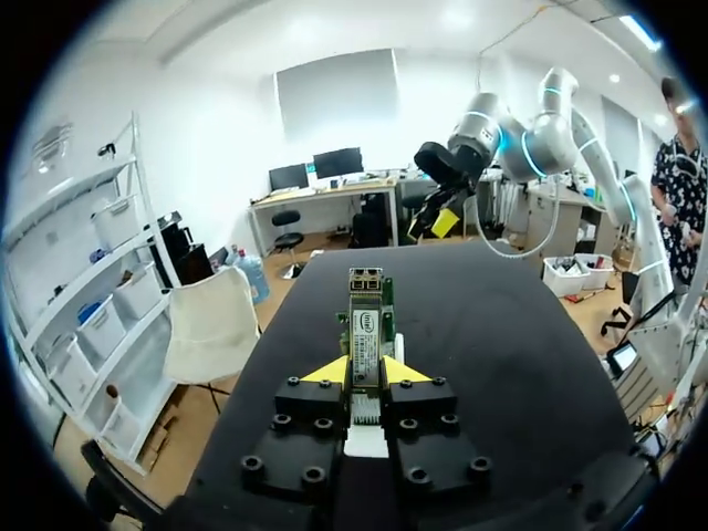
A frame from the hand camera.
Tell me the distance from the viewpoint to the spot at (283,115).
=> The camera is 8.5 feet from the spot at (283,115).
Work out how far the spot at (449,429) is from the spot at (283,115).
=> I get 11.8 feet.
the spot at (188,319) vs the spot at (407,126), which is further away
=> The spot at (407,126), it's more distant.
